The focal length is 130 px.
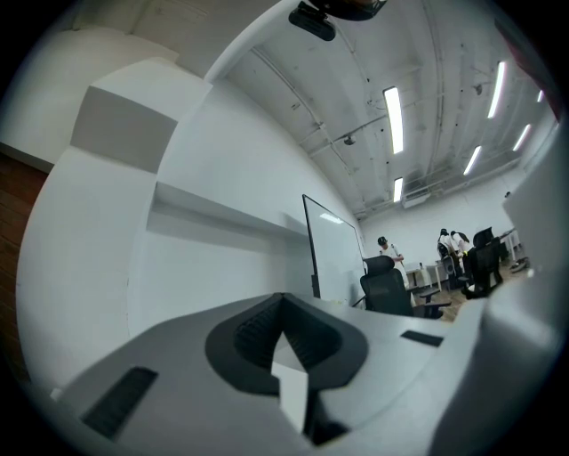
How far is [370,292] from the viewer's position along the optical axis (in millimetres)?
883

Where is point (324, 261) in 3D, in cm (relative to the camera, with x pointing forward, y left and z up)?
(85.2, -26.4, -21.8)

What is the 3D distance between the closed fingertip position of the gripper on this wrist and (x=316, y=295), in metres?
0.70

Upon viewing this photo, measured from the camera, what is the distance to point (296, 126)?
1.63 meters

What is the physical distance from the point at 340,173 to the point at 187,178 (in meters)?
2.85

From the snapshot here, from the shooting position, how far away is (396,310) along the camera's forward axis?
31.94 inches

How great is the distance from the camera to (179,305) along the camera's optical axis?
423 millimetres

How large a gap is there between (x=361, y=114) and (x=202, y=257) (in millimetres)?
2715

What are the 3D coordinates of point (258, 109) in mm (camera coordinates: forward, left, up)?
(1256, 304, 1406)

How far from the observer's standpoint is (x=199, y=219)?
608mm

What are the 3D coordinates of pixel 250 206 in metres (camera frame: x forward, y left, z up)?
(0.716, 0.185, 0.122)

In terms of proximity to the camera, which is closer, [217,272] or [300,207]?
[217,272]

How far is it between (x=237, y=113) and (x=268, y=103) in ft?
2.43

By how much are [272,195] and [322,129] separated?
1.49m

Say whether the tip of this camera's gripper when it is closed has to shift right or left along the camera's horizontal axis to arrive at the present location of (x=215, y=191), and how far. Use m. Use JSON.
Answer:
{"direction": "left", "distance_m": 0.323}

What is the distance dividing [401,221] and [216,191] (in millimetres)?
5422

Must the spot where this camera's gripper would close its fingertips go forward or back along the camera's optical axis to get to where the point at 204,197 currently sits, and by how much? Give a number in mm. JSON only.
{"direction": "forward", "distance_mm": 401}

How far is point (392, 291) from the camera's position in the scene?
90.5cm

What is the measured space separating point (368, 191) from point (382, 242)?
1885 mm

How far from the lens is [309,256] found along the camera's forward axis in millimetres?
1357

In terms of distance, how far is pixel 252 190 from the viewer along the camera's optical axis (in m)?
0.77

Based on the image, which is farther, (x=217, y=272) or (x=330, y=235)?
(x=330, y=235)

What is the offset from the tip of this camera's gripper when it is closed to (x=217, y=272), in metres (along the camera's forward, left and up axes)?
(0.496, 0.338, -0.162)

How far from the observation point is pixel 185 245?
0.52 metres

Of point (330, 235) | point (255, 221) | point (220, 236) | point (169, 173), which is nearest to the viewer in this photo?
point (169, 173)

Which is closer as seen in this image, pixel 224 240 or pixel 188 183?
pixel 188 183

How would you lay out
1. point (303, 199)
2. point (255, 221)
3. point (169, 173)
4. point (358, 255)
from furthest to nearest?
point (358, 255) > point (303, 199) > point (255, 221) > point (169, 173)
